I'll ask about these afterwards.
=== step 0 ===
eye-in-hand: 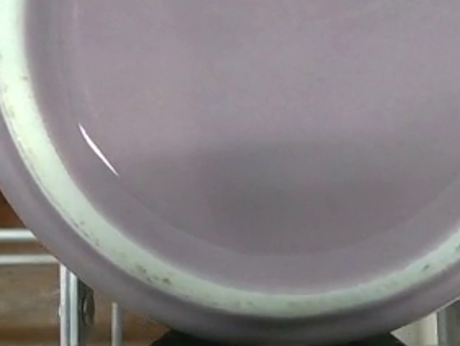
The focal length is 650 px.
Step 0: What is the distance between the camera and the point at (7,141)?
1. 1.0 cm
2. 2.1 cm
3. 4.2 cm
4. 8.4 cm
4

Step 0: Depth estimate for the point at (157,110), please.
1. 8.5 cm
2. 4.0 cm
1

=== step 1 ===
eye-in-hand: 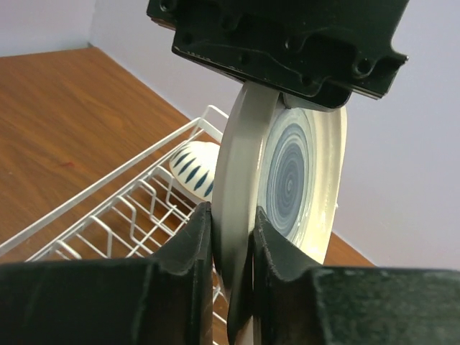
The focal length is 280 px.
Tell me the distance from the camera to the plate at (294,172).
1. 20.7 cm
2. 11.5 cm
1

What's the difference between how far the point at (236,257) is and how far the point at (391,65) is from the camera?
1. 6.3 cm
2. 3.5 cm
2

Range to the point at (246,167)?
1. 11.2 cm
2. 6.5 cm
1

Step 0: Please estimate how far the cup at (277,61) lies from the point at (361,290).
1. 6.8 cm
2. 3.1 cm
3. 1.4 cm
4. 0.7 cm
2

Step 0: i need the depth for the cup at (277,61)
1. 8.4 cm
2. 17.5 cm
1

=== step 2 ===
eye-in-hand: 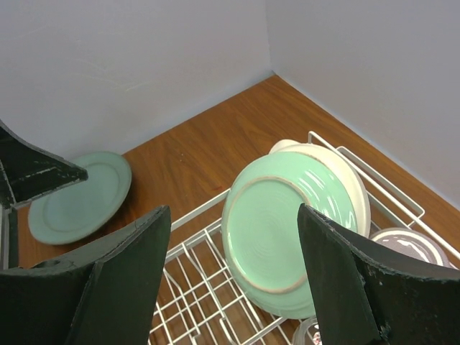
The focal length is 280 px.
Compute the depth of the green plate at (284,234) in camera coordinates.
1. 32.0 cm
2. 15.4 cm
1

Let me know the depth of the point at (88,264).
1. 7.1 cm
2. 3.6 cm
1

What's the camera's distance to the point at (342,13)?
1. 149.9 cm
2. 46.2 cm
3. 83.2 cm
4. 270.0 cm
2

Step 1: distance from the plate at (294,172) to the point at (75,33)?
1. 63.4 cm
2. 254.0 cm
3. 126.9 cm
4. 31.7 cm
1

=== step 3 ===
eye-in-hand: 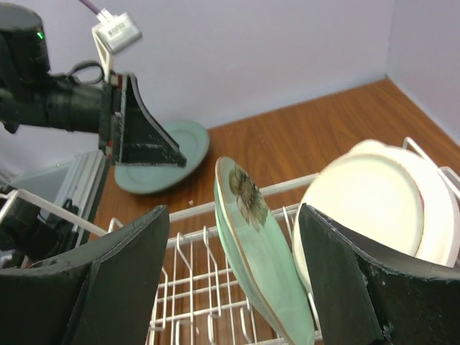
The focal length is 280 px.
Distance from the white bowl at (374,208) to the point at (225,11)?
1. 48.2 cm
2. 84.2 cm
1

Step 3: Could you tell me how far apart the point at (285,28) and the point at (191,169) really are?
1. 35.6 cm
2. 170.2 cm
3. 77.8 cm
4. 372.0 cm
1

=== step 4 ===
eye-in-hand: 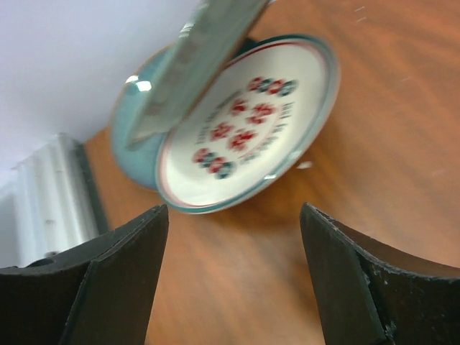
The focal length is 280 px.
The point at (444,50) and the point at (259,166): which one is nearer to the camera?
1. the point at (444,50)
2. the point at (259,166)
2

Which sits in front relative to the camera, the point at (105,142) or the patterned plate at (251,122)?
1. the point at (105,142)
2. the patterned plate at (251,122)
2

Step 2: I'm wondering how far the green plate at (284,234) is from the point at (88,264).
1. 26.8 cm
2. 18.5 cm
1

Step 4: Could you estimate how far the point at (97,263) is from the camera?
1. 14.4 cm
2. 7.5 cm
2

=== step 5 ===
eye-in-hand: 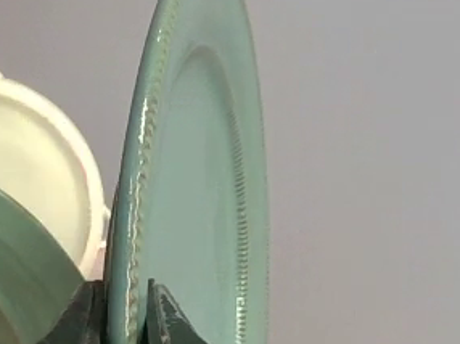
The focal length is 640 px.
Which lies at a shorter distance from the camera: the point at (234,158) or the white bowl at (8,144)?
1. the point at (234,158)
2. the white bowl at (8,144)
1

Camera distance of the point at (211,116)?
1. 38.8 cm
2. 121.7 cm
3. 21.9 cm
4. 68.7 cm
3

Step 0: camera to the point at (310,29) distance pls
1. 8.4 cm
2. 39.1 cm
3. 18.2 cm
1

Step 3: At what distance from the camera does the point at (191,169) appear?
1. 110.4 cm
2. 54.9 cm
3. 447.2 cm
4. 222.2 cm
2

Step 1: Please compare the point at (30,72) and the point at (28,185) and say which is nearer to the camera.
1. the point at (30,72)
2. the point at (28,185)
2

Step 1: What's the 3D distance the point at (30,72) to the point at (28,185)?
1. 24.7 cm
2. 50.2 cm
1

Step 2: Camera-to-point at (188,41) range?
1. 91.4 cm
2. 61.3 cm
2

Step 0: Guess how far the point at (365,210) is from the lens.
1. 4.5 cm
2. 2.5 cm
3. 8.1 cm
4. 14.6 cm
3

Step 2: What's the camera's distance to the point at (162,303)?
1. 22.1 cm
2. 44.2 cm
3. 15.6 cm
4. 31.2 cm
2

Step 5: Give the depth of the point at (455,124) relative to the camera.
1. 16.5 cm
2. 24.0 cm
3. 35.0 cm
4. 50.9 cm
4

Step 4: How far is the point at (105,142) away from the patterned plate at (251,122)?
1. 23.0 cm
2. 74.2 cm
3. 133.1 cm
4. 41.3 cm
1

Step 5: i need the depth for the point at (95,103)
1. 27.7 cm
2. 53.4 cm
2

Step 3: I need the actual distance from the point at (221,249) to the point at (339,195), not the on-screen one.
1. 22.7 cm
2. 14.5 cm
1

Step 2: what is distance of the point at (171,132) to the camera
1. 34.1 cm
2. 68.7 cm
2

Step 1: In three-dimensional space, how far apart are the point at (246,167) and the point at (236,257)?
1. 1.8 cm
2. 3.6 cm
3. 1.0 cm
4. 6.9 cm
2

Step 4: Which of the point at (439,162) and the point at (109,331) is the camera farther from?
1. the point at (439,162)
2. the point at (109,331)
1

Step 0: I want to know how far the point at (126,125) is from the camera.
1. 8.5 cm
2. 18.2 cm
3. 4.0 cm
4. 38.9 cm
1

